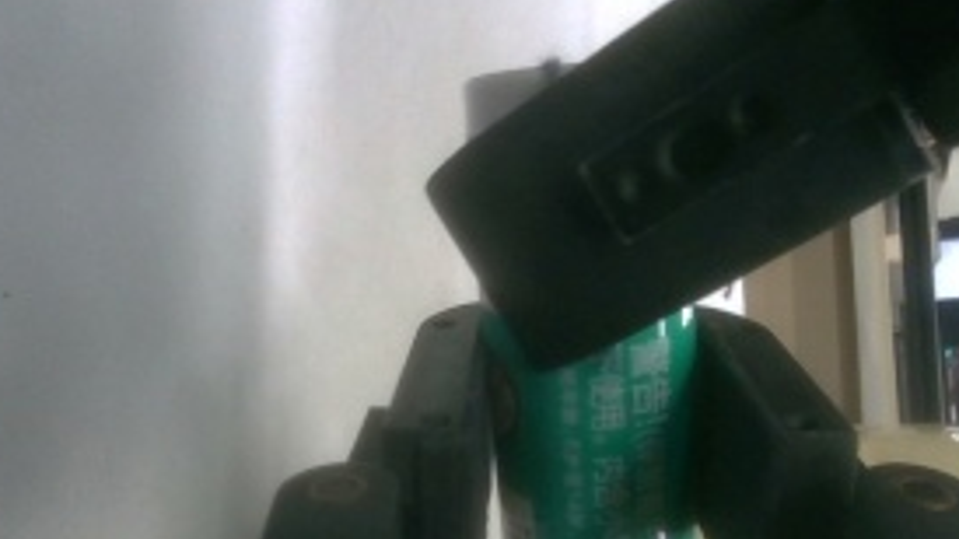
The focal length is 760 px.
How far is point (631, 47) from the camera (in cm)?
6.5
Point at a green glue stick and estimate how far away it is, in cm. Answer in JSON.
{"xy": [589, 414], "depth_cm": 8.0}
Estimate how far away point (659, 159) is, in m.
0.066
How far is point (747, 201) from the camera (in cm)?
6.5
